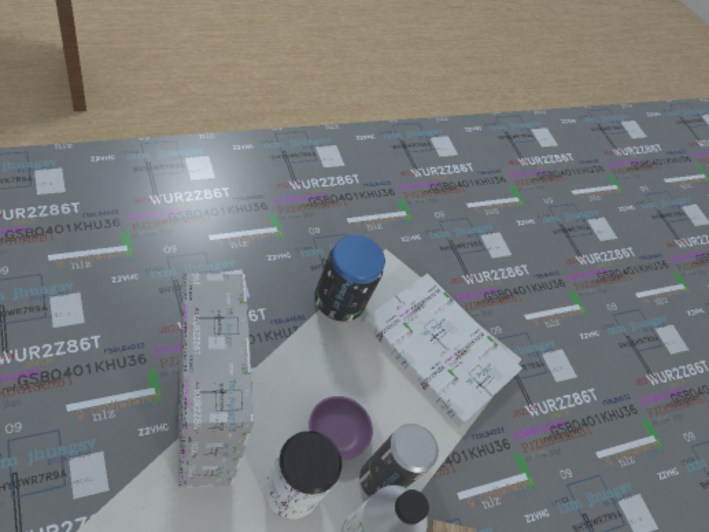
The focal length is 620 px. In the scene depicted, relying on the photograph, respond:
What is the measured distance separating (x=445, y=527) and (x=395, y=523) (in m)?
0.130

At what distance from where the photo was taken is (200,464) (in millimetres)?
622

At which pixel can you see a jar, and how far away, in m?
(350, 277), 0.783 m

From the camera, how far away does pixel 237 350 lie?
0.572 m

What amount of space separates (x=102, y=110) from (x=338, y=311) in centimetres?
154.5

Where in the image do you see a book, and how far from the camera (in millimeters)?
(442, 348), 866 millimeters

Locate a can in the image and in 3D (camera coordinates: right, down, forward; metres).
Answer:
(399, 460), at (0.046, 0.202, 0.638)

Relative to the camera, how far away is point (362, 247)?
2.655 ft

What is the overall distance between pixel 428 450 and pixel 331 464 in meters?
0.105

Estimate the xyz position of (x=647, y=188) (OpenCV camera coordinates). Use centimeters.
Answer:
(54.4, -14.1, 120.7)

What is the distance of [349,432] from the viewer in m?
0.776

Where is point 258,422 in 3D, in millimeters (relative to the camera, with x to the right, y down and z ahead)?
(-120, 196, 756)

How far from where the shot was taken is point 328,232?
95.5 centimetres

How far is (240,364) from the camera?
22.26 inches

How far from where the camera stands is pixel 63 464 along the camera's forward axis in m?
0.670

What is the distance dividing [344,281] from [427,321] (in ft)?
0.522

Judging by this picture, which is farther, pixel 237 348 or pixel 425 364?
pixel 425 364

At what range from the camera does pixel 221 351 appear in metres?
0.567
